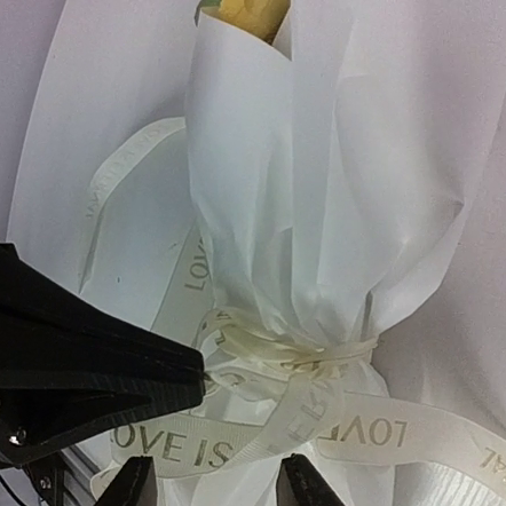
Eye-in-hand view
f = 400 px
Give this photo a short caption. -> Gripper at a ribbon-tied white wrapped bundle
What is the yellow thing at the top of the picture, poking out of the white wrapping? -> It looks like part of a yellow flower.
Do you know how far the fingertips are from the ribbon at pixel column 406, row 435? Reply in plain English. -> Measured from the fingertips, the ribbon at pixel column 406, row 435 is 8cm away.
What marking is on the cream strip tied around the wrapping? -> Printed gold-coloured lettering
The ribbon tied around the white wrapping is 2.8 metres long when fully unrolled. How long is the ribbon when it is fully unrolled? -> The ribbon is 2.8 metres long when fully unrolled.
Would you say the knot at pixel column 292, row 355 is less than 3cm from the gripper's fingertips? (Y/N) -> N.
